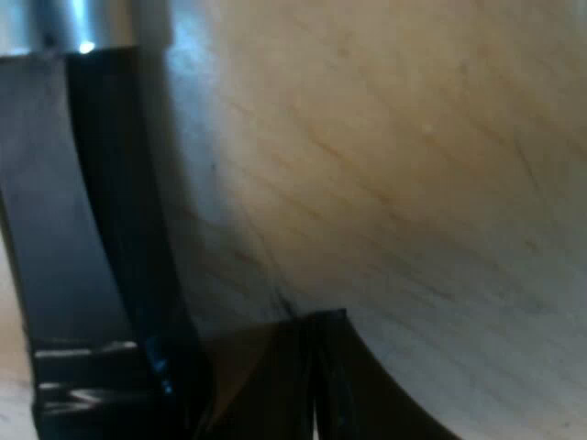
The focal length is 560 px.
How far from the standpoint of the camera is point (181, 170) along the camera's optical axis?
0.330ft

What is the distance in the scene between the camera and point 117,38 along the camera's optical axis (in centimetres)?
7.7

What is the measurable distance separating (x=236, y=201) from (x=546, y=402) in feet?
0.27

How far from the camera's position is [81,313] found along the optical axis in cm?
8.3

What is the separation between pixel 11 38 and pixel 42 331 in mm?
41

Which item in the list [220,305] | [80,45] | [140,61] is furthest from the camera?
[220,305]

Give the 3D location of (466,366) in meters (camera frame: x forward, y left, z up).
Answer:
(0.120, -0.035, -0.029)

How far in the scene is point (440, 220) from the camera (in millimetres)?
106

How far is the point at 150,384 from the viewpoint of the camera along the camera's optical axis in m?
0.09

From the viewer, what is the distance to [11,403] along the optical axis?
0.12m

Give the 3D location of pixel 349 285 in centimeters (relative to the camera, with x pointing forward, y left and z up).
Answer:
(11.2, -1.0, -1.1)

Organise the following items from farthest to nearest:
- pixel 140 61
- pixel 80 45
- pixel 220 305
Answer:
pixel 220 305 → pixel 140 61 → pixel 80 45

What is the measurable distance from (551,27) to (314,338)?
0.222ft

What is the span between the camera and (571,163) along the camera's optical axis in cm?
10.2

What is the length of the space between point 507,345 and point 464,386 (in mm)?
13

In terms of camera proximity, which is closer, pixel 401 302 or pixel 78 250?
pixel 78 250

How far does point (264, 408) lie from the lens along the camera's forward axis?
0.258 ft

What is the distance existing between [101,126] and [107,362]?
0.04 meters

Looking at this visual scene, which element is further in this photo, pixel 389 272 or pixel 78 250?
pixel 389 272

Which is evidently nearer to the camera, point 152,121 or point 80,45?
point 80,45

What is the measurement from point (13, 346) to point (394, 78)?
3.64 inches

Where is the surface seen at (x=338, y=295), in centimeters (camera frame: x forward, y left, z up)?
(11.2, -0.7, -1.3)

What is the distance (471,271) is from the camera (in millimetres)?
111
